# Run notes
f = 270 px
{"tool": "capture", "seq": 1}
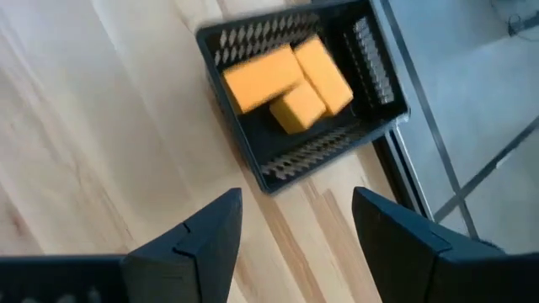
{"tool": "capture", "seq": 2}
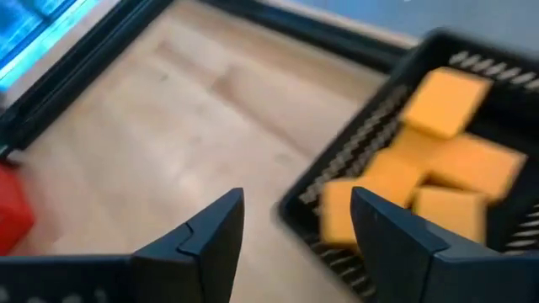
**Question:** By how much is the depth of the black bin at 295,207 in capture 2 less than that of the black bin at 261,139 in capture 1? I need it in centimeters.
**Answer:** 7.7

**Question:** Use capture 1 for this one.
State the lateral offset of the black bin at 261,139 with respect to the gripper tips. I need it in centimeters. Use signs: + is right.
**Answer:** -2.3

